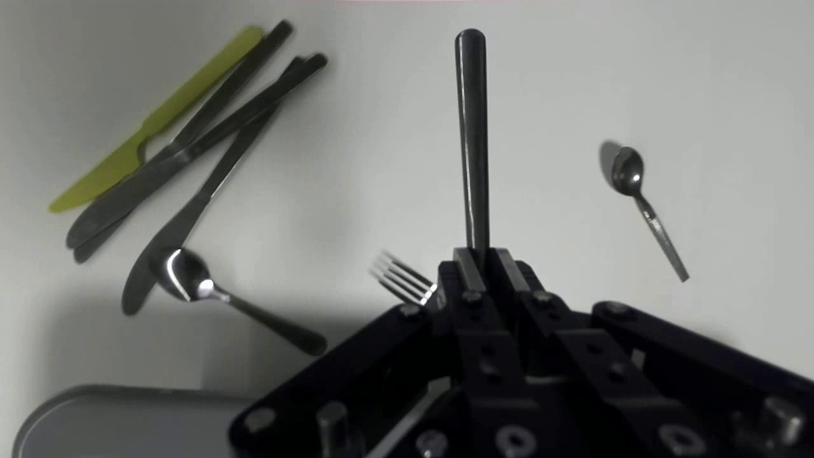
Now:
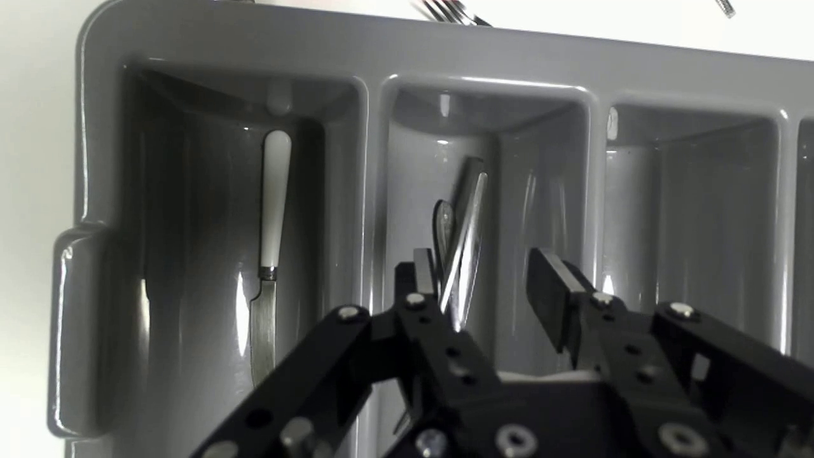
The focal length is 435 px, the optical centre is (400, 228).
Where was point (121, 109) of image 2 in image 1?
out of view
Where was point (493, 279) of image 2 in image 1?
out of view
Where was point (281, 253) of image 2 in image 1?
out of view
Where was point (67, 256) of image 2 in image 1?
out of view
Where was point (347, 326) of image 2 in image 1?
on the gripper
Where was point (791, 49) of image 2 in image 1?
[739, 311]
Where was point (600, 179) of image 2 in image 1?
out of view
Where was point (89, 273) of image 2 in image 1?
out of view
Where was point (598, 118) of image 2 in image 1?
out of view
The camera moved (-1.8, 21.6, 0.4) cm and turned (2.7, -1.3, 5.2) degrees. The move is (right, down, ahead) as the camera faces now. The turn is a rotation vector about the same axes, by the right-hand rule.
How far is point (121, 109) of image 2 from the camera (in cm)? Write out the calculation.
Same point in image 1: out of view, so can't triangulate
Depth by eye ≈ 20.6 cm
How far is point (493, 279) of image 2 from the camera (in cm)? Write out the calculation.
Same point in image 1: out of view, so can't triangulate
Depth by eye ≈ 32.6 cm
